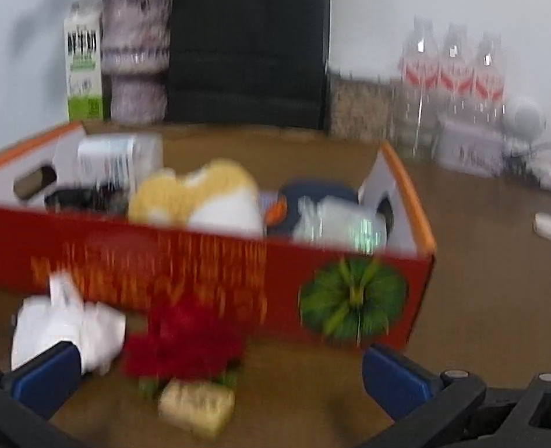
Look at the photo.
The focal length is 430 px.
**The surface at (186,344) nearer to the lens than the surface at (150,73)?
[A] No [B] Yes**
B

**Tell me if the surface at (542,200) is nearer to the camera than 47 inches.
[A] Yes [B] No**
A

**Does the camera see the surface at (522,152) from a shorter distance than the surface at (82,435)?
[A] No [B] Yes**
A

**Measured from the camera, is the surface at (193,246) farther than the surface at (417,437)?
[A] No [B] Yes**
B

**distance the surface at (193,246) and the surface at (82,435)
[A] 2.6 inches [B] 4.5 inches [C] 7.6 inches [D] 12.9 inches**
B

